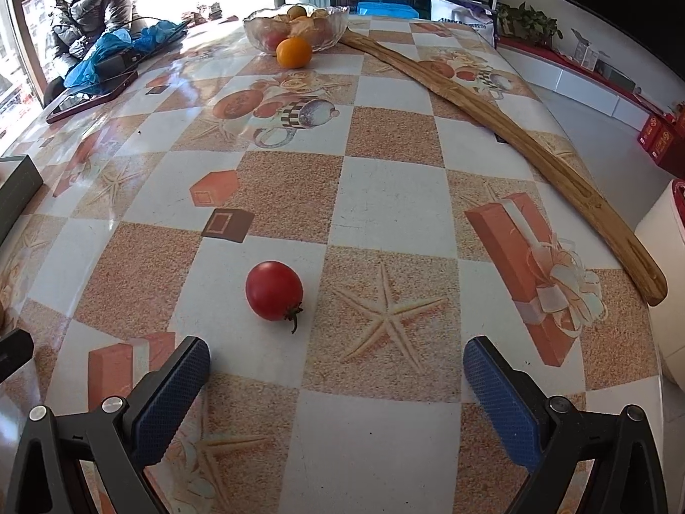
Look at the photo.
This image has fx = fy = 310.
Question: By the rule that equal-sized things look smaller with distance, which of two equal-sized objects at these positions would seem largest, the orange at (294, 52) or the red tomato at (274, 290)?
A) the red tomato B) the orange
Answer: A

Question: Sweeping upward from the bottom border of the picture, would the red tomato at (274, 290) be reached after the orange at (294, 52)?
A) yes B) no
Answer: B

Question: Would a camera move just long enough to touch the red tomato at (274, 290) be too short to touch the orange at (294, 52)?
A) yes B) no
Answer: A

